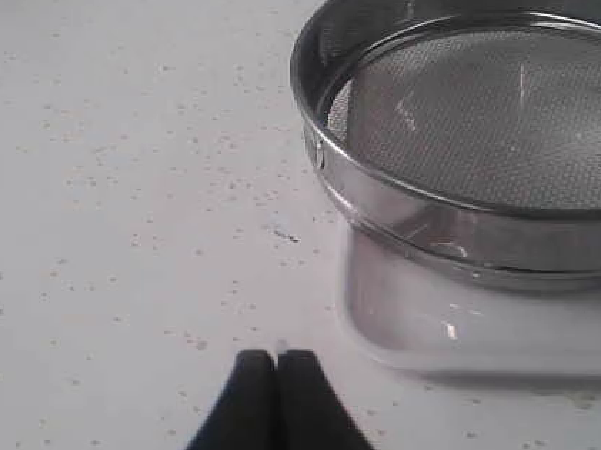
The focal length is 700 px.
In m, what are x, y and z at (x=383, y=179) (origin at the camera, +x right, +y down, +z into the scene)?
(0.031, -0.017, 0.265)

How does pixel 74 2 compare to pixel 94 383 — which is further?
pixel 74 2

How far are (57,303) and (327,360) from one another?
0.417 feet

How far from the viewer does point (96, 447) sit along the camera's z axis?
261mm

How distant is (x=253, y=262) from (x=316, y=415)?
0.23 meters

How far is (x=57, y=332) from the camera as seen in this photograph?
303 millimetres

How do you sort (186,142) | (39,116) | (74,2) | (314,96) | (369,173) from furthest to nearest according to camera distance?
1. (74,2)
2. (39,116)
3. (186,142)
4. (314,96)
5. (369,173)

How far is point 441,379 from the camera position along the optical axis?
26.7cm

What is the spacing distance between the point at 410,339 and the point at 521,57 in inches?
7.09

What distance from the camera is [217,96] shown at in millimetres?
417

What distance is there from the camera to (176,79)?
1.434 ft

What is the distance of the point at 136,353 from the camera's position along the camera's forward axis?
290 mm

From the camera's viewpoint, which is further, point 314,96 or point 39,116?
point 39,116

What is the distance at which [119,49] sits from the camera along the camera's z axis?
472 mm

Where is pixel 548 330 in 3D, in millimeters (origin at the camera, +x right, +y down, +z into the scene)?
(94, 40, 275)

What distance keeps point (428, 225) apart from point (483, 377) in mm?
60

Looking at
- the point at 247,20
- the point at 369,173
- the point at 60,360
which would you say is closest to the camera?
the point at 369,173

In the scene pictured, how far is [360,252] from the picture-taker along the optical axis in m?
0.31

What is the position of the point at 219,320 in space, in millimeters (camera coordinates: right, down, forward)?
(-35, 41, 297)

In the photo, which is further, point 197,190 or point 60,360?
point 197,190

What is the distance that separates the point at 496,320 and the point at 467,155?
3.38 inches

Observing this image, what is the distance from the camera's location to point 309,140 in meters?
0.35

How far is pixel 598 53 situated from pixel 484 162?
10.3 cm
